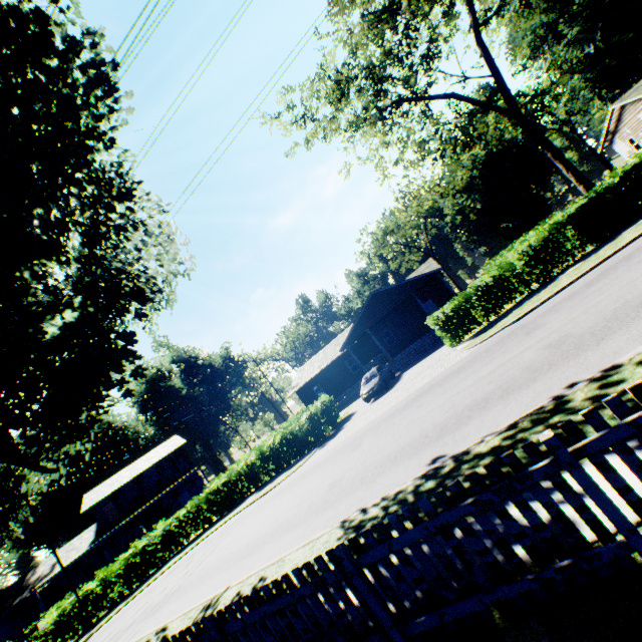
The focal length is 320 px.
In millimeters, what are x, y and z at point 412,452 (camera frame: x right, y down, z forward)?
(2455, 3528, 8586)

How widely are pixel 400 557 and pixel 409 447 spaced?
5987 mm

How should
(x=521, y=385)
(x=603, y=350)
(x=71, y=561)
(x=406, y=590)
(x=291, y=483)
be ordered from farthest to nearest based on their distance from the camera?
(x=71, y=561) > (x=291, y=483) > (x=521, y=385) > (x=603, y=350) > (x=406, y=590)

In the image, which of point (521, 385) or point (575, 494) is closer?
point (575, 494)

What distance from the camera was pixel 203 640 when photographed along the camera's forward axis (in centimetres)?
454

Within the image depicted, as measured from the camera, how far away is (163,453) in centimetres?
3872

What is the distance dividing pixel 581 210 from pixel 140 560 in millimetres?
33543

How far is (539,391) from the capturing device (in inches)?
265

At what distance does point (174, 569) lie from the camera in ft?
59.2

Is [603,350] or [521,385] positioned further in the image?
[521,385]

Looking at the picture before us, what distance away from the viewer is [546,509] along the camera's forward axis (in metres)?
2.88

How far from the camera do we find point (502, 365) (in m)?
9.79

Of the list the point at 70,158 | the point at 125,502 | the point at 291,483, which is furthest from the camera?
the point at 125,502

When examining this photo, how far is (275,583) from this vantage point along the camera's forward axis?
4.05 meters

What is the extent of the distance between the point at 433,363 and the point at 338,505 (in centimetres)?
1163

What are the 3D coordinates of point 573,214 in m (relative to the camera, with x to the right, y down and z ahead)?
(12.19, -5.16, 15.51)

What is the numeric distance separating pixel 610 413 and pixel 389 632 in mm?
3991

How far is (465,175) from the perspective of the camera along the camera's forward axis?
4669 cm

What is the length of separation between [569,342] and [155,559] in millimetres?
27700

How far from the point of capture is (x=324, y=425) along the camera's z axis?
2473 centimetres

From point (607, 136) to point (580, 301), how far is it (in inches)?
1400

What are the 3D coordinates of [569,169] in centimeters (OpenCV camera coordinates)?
(1395, -854, 1803)

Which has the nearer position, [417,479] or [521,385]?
[417,479]
